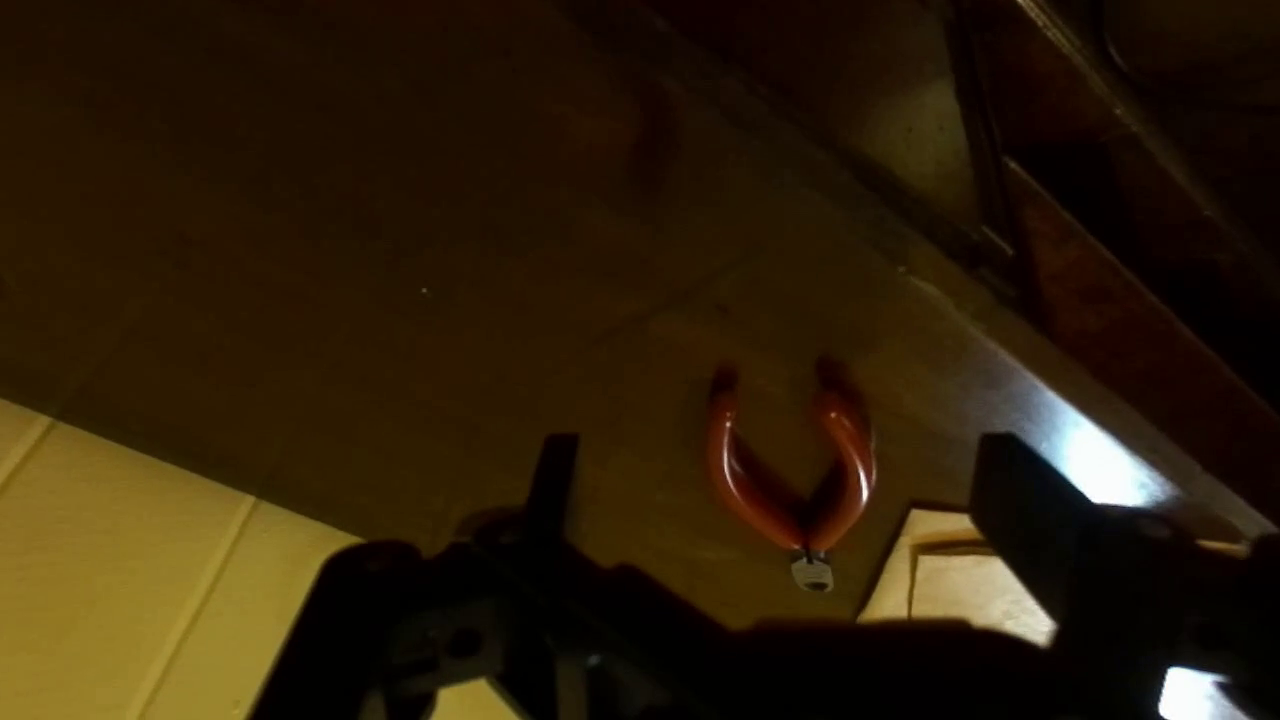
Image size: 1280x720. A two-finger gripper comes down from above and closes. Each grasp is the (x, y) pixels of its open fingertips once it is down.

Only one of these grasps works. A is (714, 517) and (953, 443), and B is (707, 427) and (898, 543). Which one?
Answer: A

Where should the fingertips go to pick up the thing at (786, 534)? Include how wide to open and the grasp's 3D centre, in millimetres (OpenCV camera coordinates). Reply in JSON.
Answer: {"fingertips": [[692, 504], [929, 504]], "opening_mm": 75, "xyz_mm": [52, 46, 238]}

